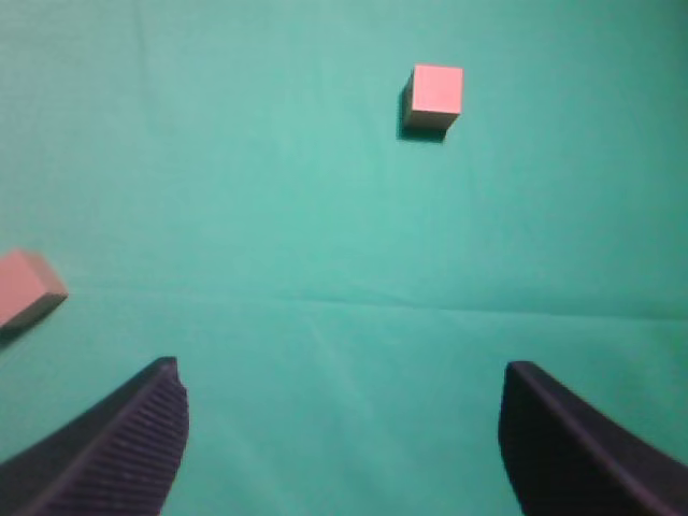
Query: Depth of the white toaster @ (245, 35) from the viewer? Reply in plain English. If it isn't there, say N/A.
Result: N/A
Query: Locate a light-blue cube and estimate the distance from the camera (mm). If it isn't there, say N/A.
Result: N/A
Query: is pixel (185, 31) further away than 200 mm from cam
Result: yep
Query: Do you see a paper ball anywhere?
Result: nope
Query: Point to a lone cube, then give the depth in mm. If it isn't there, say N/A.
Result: (435, 97), 331 mm
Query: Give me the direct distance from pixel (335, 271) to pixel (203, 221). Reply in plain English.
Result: Around 89 mm, point to point.
